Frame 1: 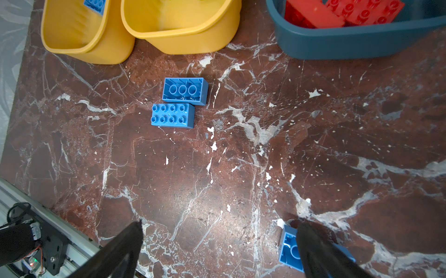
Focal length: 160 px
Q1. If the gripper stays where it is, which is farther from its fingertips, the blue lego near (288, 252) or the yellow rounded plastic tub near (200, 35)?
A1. yellow rounded plastic tub

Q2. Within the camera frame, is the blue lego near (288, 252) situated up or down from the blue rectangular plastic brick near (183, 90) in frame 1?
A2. down

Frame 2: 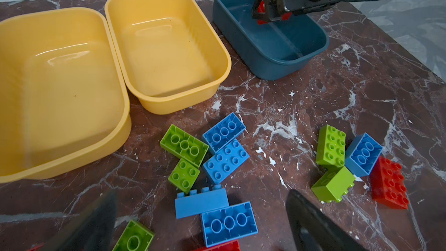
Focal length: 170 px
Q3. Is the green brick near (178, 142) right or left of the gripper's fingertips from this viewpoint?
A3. left

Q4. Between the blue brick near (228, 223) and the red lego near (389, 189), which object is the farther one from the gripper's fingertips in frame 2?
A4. red lego

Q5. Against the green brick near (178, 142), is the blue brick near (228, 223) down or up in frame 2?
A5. down

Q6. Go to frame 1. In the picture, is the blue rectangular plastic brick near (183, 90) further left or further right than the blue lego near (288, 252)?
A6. left

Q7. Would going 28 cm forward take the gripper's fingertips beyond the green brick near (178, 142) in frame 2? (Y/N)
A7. Y

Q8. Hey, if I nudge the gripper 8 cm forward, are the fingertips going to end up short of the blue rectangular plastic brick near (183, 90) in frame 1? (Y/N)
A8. Y

